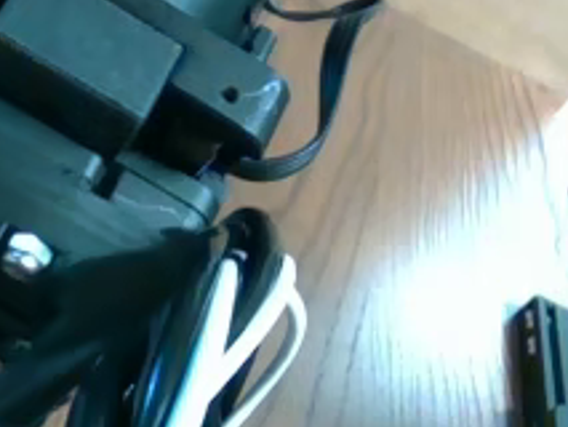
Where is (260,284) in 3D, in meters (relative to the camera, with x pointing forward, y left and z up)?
(0.107, 0.003, -0.009)

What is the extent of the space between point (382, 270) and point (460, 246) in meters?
0.09

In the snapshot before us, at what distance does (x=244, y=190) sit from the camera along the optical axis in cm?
58.0

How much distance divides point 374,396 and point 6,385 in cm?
40.1

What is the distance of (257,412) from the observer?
453 millimetres

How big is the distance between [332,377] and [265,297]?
1.321ft

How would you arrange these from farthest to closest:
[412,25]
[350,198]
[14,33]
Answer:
[412,25] > [350,198] > [14,33]

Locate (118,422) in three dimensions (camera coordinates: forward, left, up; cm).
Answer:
(8.8, 1.7, -2.2)

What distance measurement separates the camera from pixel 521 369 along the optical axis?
0.59m

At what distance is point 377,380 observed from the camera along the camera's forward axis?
518 mm

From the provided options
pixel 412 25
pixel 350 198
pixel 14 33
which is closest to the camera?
pixel 14 33

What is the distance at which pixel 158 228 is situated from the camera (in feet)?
0.43

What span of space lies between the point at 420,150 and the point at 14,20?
2.058ft

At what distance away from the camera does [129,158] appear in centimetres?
13.6

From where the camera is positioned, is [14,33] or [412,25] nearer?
[14,33]

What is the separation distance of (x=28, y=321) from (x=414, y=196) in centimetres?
56.8

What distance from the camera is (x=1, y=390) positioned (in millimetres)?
123

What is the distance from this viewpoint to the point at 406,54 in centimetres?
84.5

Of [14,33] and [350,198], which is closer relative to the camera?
[14,33]

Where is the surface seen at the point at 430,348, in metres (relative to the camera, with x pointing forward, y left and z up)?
(0.563, -0.087, -0.084)

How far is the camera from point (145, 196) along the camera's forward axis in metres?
0.13

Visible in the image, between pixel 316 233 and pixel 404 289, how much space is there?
6.7 cm

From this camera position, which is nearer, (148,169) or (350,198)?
(148,169)
